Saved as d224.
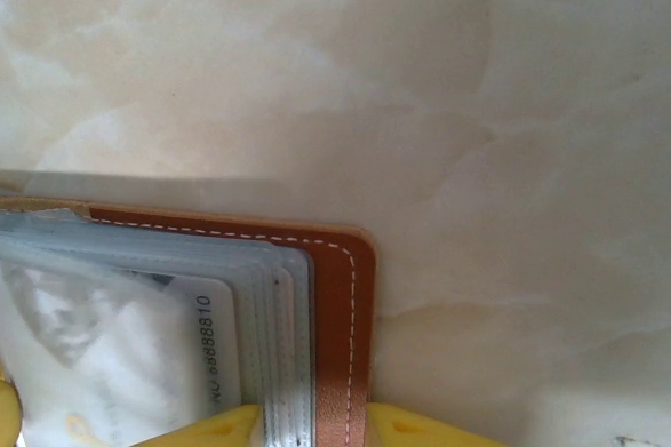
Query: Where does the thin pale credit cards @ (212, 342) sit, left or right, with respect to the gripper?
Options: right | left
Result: left
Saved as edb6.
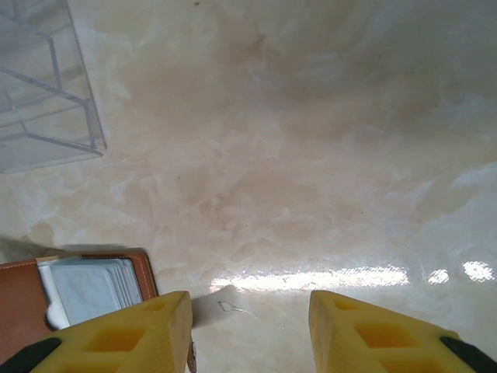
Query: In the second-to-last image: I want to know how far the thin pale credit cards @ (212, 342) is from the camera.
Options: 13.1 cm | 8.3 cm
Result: 8.3 cm
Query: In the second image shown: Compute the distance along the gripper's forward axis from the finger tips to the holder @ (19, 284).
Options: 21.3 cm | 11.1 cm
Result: 11.1 cm
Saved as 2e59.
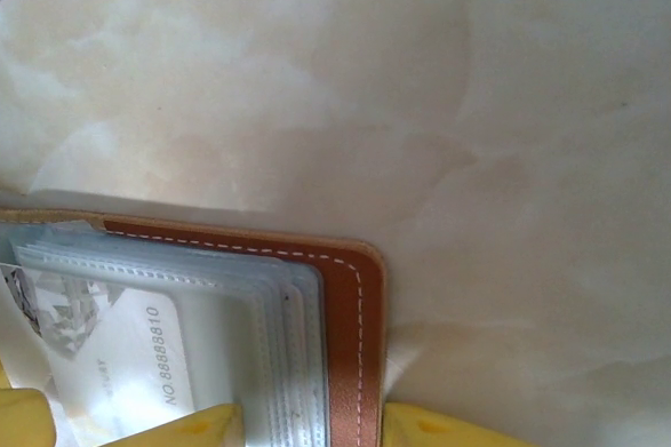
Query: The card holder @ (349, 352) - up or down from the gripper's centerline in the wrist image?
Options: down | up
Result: up
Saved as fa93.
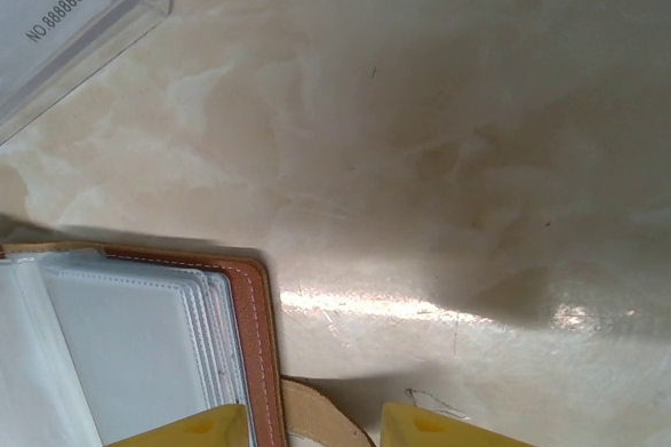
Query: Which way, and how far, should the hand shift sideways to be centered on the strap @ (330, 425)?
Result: Right: 0.5 cm.
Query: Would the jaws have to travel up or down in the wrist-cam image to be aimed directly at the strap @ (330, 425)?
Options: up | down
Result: down
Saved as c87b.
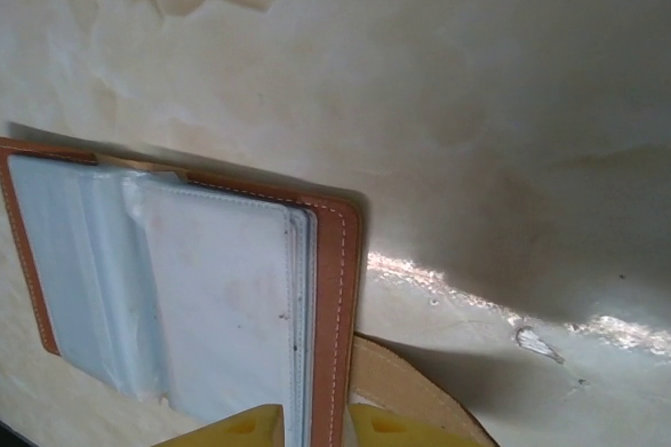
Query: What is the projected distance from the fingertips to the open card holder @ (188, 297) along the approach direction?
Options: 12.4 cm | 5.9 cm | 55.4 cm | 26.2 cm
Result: 5.9 cm
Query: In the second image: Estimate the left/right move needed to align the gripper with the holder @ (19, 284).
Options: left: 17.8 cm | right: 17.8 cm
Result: left: 17.8 cm
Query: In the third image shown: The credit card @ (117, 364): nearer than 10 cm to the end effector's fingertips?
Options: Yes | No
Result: Yes
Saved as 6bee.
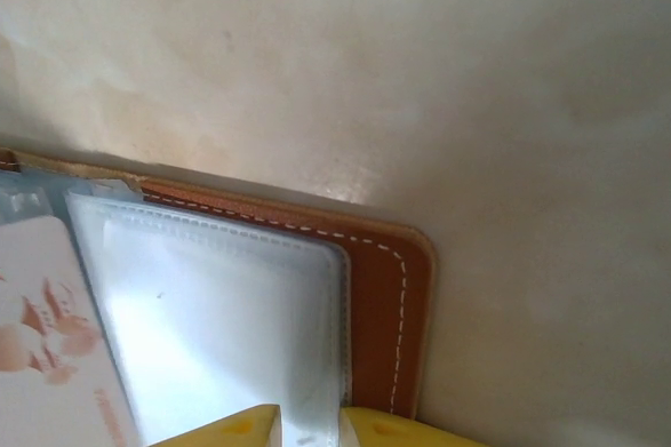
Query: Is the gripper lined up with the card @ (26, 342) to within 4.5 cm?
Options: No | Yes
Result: No
